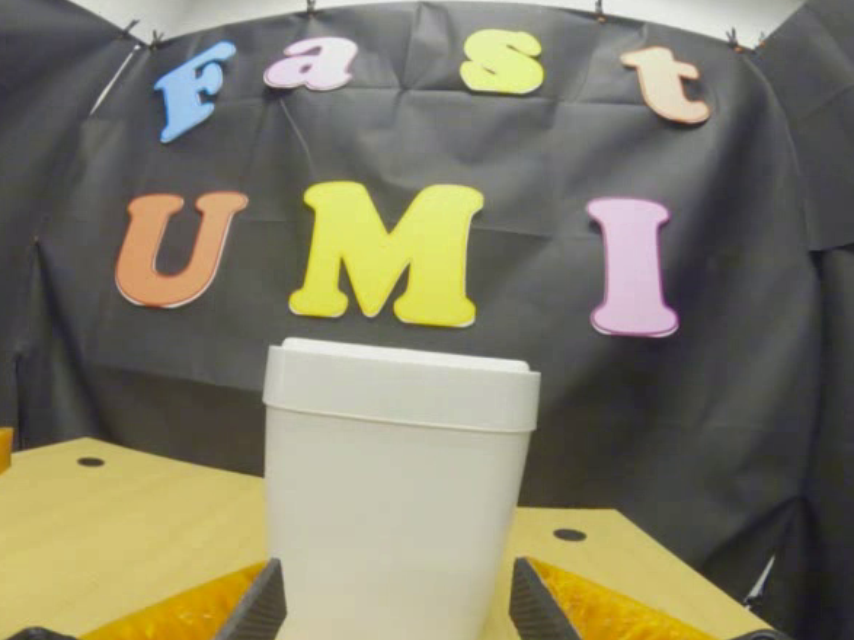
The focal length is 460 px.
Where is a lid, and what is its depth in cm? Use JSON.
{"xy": [424, 389], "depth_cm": 29.3}
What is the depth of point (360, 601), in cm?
31.5
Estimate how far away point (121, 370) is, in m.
0.876
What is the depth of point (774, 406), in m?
0.693
